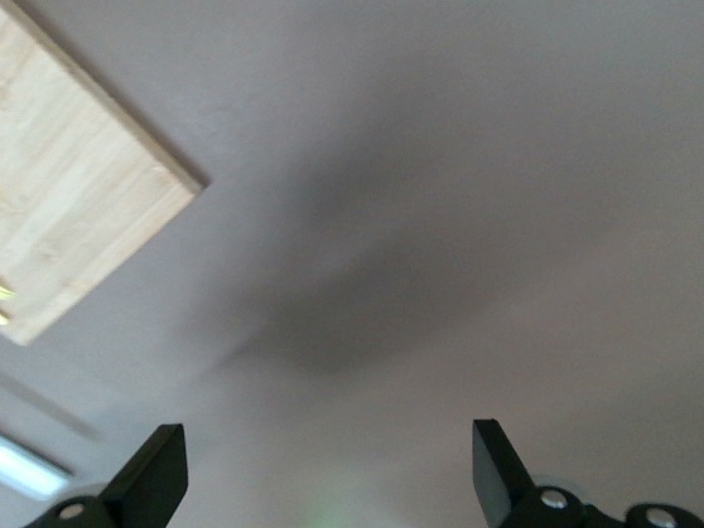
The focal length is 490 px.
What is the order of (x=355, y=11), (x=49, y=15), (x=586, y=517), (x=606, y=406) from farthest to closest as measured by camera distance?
(x=606, y=406) → (x=49, y=15) → (x=355, y=11) → (x=586, y=517)

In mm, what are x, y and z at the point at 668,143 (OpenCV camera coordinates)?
(220, -84, 330)

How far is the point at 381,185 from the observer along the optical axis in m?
0.386

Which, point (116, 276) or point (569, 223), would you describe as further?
point (116, 276)

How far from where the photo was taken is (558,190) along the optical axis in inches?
14.31

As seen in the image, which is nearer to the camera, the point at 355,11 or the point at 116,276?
the point at 355,11

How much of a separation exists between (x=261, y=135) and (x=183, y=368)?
11.98 inches

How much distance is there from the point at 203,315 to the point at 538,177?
343 mm

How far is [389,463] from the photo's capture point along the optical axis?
59.6cm

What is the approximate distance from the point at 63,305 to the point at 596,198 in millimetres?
508

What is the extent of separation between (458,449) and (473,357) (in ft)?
0.483

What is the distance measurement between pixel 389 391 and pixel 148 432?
338 millimetres

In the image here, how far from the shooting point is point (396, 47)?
1.066 ft

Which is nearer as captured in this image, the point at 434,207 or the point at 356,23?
the point at 356,23

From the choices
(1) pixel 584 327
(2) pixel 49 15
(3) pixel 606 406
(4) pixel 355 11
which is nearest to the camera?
(4) pixel 355 11

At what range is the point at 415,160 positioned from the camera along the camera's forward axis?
14.53 inches

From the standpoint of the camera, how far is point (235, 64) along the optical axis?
350mm

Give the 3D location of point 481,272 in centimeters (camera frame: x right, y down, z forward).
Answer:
(11.1, 0.7, 41.7)

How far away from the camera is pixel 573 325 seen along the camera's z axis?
432mm

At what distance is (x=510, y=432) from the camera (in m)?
0.528

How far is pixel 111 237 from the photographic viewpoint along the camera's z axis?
0.438m

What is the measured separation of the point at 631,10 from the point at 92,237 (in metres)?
0.452

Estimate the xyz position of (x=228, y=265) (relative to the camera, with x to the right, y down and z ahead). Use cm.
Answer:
(-11.5, 0.1, 45.9)
